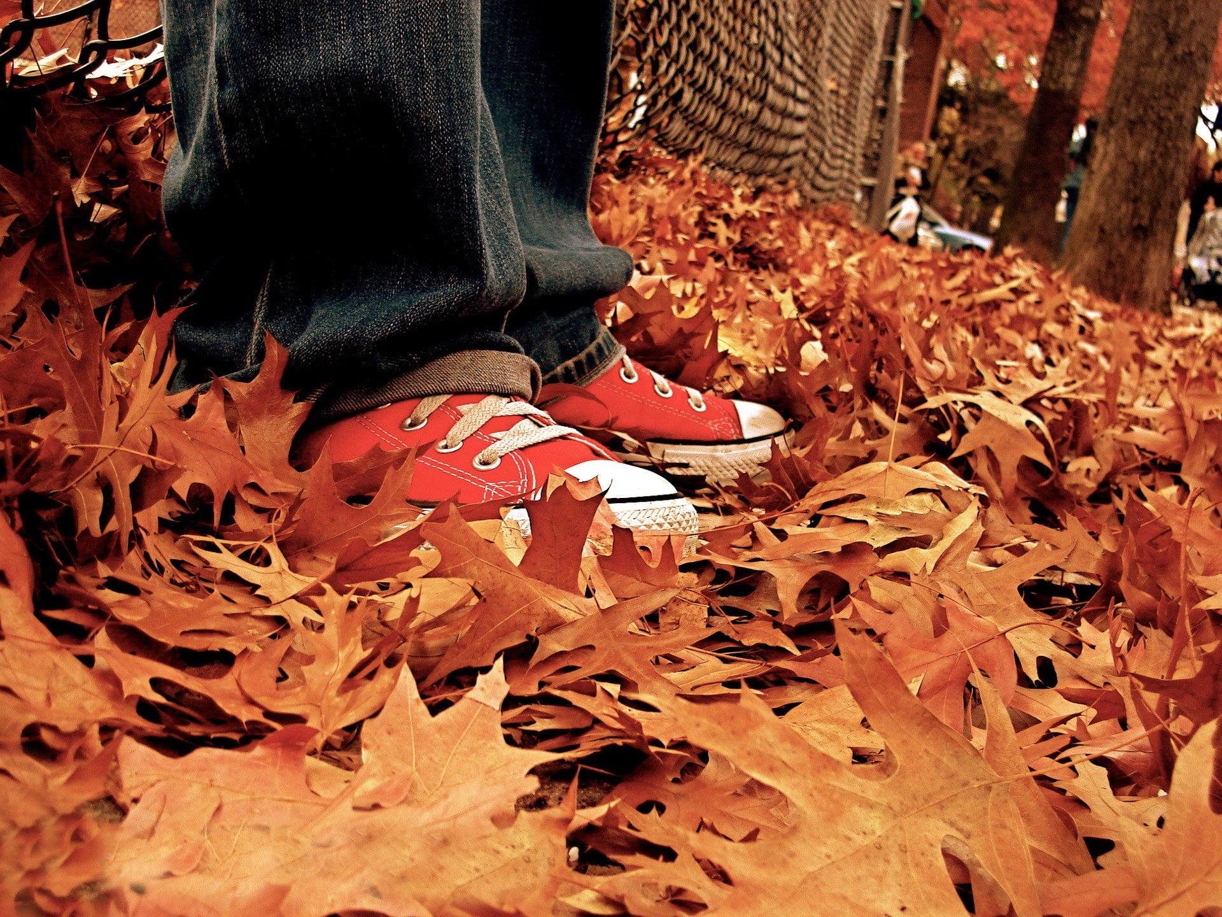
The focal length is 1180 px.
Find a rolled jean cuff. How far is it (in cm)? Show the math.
Position in the image: (439, 382)
Edges: (314, 404), (536, 367)
Size in the image = sqrt((536 - 314)**2 + (404 - 367)**2) = 225 px
Actual size ~ 12.9 cm
Depth = focal length * actual size / size in the image = 1180 * 12.9 / 225 = 67.7 cm
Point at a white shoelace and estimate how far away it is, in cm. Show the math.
Position in the image: (482, 417)
Edges: (406, 419), (576, 432)
Size in the image = sqrt((576 - 406)**2 + (432 - 419)**2) = 170 px
Actual size ~ 9.5 cm
Depth = focal length * actual size / size in the image = 1180 * 9.5 / 170 = 65.9 cm
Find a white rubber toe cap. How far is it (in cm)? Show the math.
Position in the image: (641, 498)
Edges: (575, 465), (698, 530)
Size in the image = sqrt((698 - 575)**2 + (530 - 465)**2) = 139 px
Actual size ~ 7.6 cm
Depth = focal length * actual size / size in the image = 1180 * 7.6 / 139 = 64.5 cm
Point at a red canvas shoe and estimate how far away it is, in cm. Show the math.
Position in the image: (500, 458)
Edges: (321, 428), (694, 509)
Size in the image = sqrt((694 - 321)**2 + (509 - 428)**2) = 382 px
Actual size ~ 21.2 cm
Depth = focal length * actual size / size in the image = 1180 * 21.2 / 382 = 65.5 cm
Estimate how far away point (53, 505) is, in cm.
51.5
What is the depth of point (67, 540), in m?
0.515
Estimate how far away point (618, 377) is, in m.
0.828
